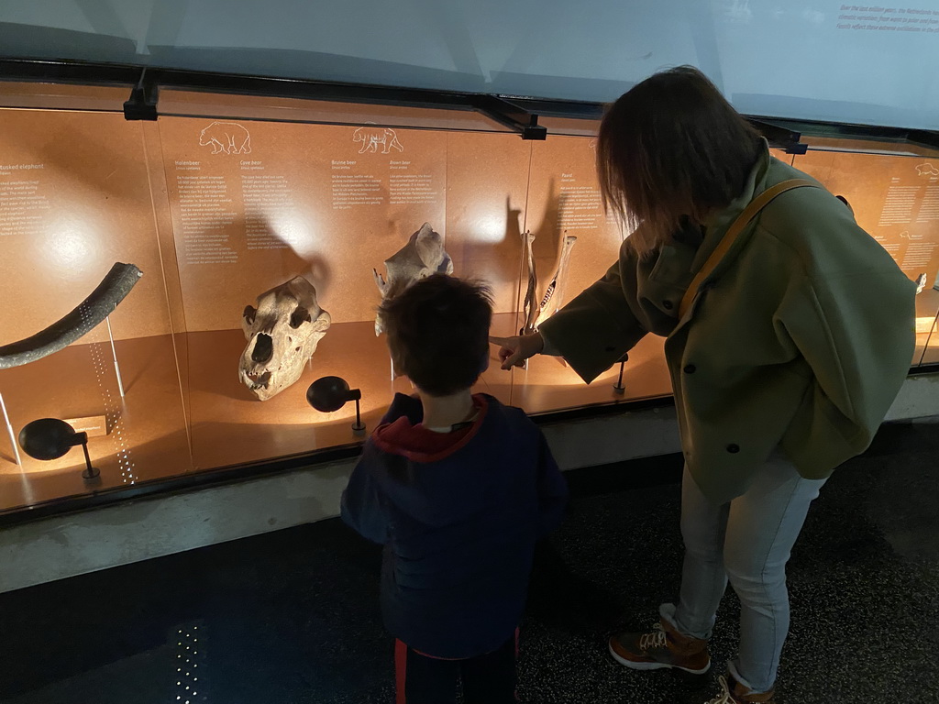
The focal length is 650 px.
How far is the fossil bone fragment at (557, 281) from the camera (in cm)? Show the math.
Opposite edges: (570, 235), (537, 327)
True span ≈ 41.0 cm
Apparent span = √((570 - 537)² + (327 - 235)²) = 98 px
Distance from the camera = focal length × true span / apparent span = 650 × 41.0 / 98 = 271.9 cm
